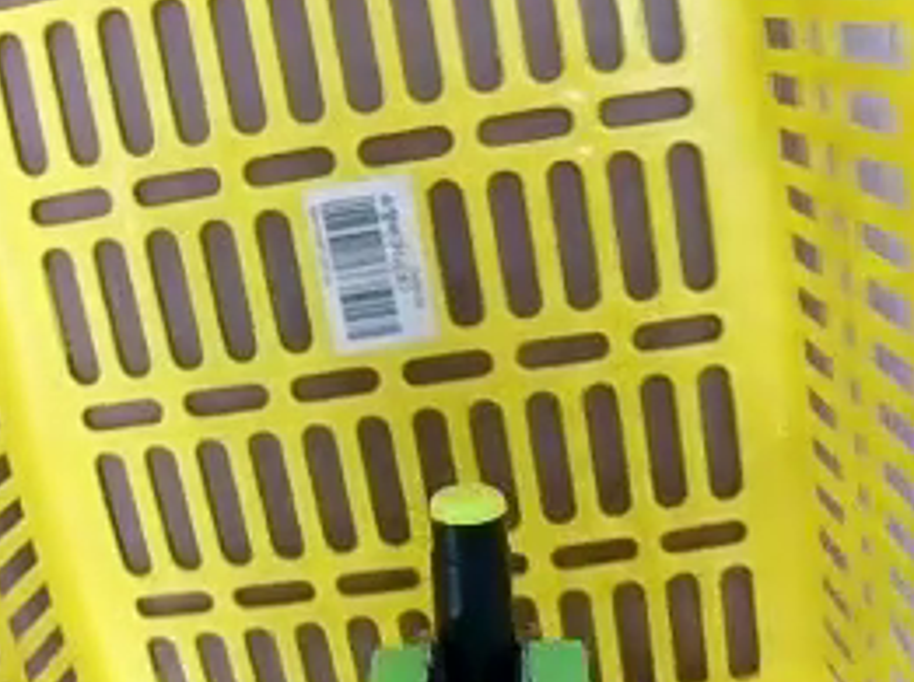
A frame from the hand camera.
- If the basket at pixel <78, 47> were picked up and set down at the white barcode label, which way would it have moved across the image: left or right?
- right
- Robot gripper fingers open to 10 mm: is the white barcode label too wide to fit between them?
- yes
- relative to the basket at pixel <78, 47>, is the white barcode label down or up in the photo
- down
